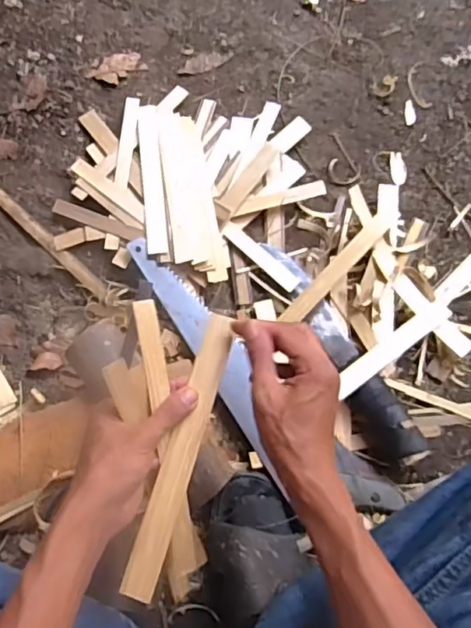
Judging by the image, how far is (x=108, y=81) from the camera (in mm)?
800

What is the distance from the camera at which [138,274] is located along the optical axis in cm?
72.8

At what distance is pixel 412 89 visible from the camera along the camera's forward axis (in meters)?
0.83

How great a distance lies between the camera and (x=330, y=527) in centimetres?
42.5

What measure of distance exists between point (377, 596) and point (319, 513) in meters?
0.06

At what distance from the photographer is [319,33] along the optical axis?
85.0 cm

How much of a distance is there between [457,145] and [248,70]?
311 millimetres

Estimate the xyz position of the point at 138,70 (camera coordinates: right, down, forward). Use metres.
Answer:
(-0.145, -0.358, 0.811)

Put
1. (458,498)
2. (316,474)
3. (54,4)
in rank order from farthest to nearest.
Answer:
1. (54,4)
2. (458,498)
3. (316,474)

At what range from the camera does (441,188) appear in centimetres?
81.4

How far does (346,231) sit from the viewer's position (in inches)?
29.76

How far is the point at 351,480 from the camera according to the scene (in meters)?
0.68

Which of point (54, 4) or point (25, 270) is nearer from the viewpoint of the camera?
point (25, 270)

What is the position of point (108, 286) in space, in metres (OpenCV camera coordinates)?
(-0.169, -0.038, 0.734)

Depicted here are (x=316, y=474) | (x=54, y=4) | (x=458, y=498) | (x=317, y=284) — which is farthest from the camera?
(x=54, y=4)

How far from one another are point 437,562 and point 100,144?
0.62m

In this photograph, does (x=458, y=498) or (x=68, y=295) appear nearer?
(x=458, y=498)

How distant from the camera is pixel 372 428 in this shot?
0.69 meters

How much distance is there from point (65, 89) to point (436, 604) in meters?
0.74

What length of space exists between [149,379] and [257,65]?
548 millimetres

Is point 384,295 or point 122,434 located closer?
point 122,434

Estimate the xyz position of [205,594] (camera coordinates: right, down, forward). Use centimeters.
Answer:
(-3.7, 30.8, 64.6)

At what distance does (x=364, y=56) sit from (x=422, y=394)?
48.5cm
